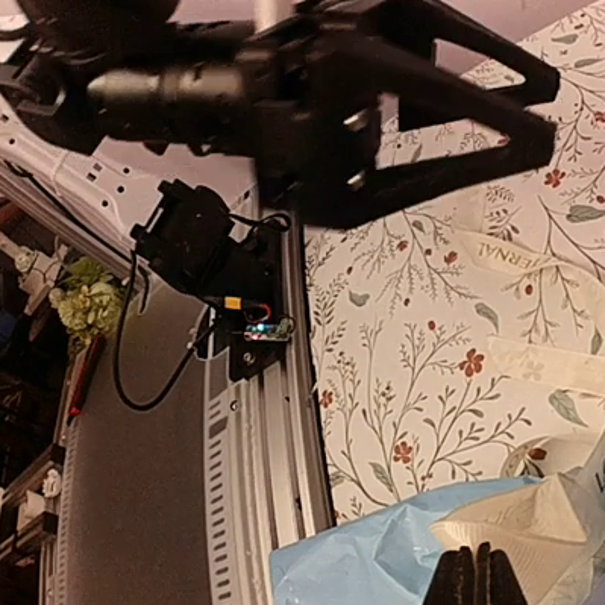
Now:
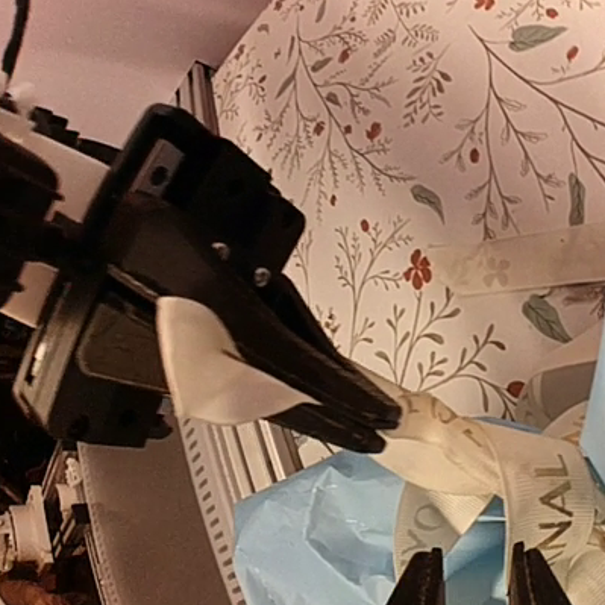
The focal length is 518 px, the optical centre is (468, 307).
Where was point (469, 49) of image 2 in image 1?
[536, 213]
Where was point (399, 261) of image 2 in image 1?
[456, 355]
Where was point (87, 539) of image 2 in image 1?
[43, 550]
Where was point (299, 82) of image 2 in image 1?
hidden
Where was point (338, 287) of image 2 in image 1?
[399, 367]
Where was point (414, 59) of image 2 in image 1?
[492, 212]
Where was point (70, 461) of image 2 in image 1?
[52, 472]
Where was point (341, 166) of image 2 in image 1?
[418, 277]
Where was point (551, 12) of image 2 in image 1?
[600, 199]
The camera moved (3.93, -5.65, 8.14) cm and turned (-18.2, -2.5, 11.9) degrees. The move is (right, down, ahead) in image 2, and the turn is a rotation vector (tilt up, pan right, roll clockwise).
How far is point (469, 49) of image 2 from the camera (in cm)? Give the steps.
Same point in image 1: (536, 213)
Lens distortion: too large to triangulate
Depth by eye ≈ 26.4 cm
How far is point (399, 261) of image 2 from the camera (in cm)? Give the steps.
Same point in image 1: (456, 355)
Lens distortion: small
With the camera's turn undone = (456, 355) rotated by (18.2, 2.5, -11.9) degrees = (472, 189)
Shift in x = 472 − 399 = 73 px
Pixels from centre = 472 − 468 = 4 px
Depth = (focal length × move right − pixels from centre × move ahead) / shift = (518 × 3.93 − 4 × 8.14) / 73 = (2035.74 − 32.56) / 73 = 2003.18 / 73 = 27.4 cm
